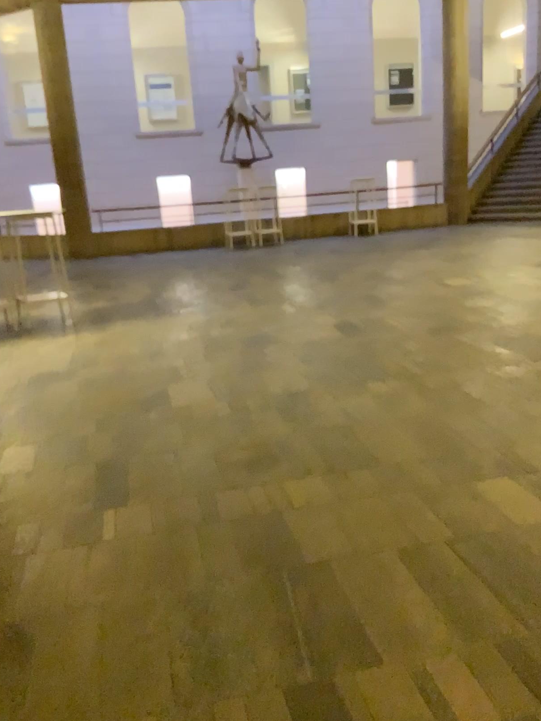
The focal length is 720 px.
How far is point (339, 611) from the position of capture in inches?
92.3

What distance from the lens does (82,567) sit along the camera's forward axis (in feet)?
8.95

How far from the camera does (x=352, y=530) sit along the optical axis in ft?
9.38

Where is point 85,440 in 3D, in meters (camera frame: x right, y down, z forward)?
(-1.05, 0.46, 4.10)

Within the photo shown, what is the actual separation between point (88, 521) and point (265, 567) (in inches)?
35.7

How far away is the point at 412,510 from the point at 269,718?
129cm

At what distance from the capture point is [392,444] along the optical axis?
374cm

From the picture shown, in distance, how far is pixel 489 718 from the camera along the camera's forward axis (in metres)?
1.83

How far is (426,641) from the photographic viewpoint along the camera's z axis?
7.07 ft

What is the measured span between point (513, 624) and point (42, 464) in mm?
2542

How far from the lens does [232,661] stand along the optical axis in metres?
2.14

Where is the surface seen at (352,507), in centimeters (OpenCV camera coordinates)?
(35, 63, 305)

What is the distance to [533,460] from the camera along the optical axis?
3418mm

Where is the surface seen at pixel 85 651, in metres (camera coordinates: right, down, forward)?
(-0.58, 0.91, 2.23)

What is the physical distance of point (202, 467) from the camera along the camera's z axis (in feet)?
11.8
